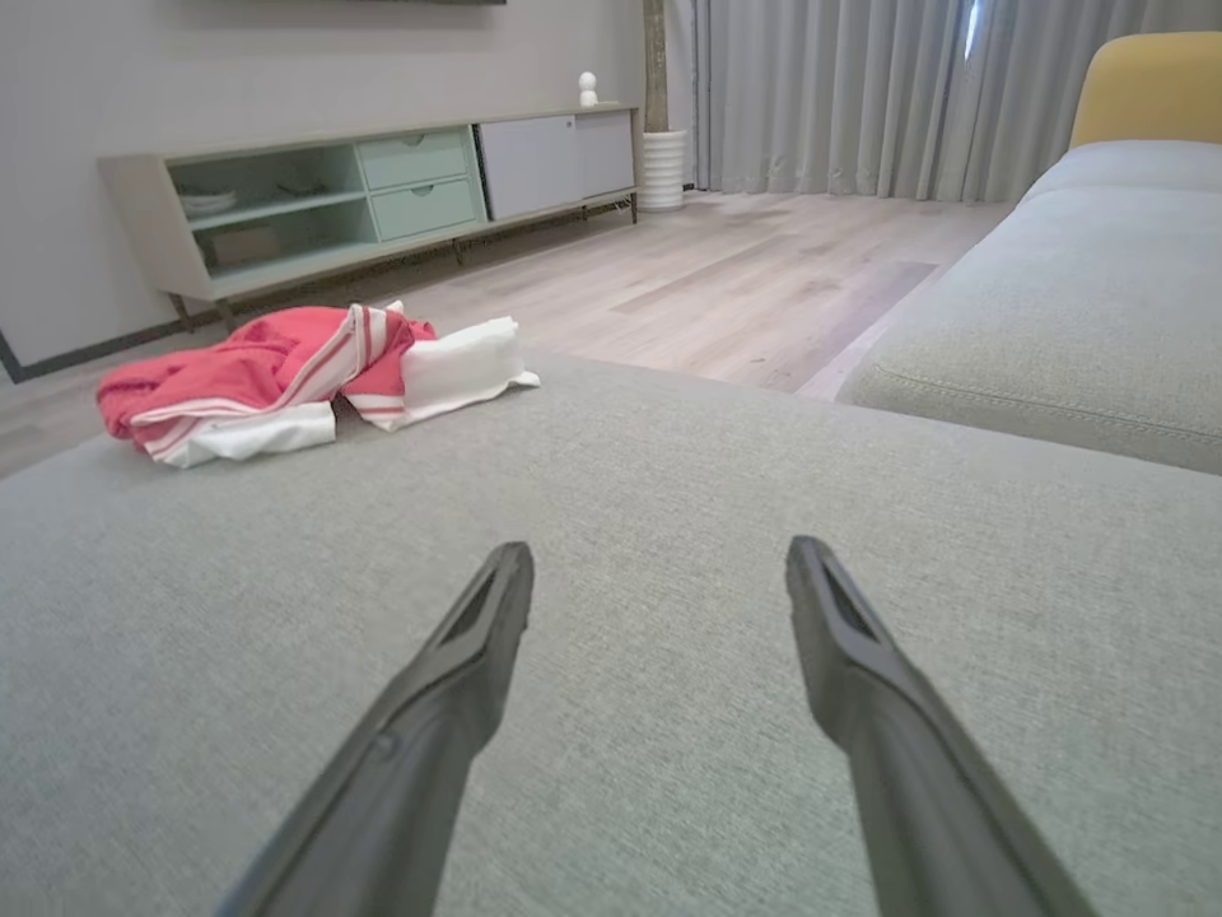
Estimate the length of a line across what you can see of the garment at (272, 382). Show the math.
True size ≈ 26.0 cm
Edge pixels: (103, 417), (516, 334)
Size in pixels = √((516 - 103)² + (417 - 334)²) = 421 px
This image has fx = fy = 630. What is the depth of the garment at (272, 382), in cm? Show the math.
Depth = focal length × true size / size in pixels = 630 × 26.0 / 421 = 38.9 cm
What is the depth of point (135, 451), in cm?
39.8
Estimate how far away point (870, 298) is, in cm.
183.3
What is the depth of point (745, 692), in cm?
20.0
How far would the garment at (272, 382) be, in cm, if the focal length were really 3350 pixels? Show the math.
Depth = focal length × true size / size in pixels = 3350 × 26.0 / 421 = 206.9 cm
